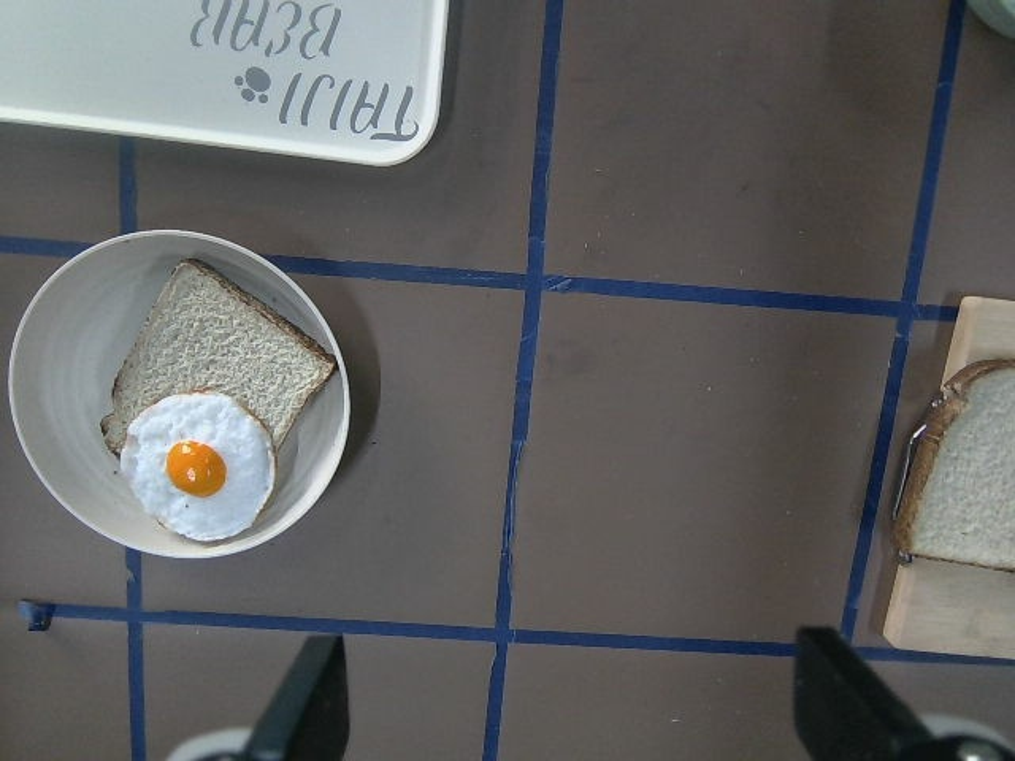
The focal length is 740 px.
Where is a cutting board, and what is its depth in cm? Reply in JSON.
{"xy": [946, 606], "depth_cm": 48.9}
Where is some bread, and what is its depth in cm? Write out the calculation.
Position in the image: (957, 508)
Edges: (954, 374), (954, 560)
Size in pixels = 560 - 374 = 186 px
Physical size: about 11.9 cm
Distance = focal length * physical size / size in pixels = 740 * 11.9 / 186 = 47.3 cm
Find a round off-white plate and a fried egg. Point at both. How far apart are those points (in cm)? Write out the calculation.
Round off-white plate: at (83, 321), depth: about 44.1 cm
Fried egg: at (199, 455), depth: about 43.7 cm
Offset in the image plane: about 10.7 cm
Depth offset = 44.1 - 43.7 = 0.4 cm
Total distance = sqrt(offset in the image plane^2 + depth offset^2) = sqrt(10.7^2 + 0.4^2) = 10.7 cm
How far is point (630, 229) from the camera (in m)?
0.45
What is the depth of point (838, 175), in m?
0.45
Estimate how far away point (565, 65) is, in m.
0.43
